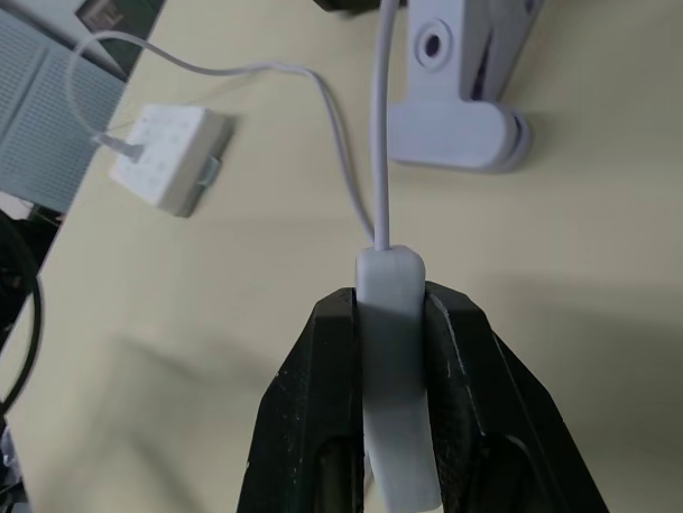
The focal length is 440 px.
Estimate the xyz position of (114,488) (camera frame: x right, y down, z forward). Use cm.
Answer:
(-13.6, 14.0, 26.2)

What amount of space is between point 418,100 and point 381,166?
0.093m

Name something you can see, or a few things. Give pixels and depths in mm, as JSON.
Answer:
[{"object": "switch", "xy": [390, 362], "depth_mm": 85}]

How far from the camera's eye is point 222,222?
288 mm

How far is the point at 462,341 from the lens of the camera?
0.069 meters

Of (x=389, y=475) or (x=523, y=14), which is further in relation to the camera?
(x=523, y=14)

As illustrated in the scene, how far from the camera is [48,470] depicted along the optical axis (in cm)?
32.7

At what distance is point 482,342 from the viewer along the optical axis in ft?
0.227

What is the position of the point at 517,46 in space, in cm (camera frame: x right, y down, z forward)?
(7.0, -8.3, 17.5)

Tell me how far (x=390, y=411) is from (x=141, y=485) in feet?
0.728

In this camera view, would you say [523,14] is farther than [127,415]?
No

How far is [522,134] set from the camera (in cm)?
15.7

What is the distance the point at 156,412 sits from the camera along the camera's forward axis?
10.26 inches

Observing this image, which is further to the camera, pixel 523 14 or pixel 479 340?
pixel 523 14

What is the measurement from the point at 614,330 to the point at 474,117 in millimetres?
87

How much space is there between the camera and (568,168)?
0.476ft

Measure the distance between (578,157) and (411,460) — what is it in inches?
4.41

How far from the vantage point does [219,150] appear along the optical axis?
32.3 centimetres
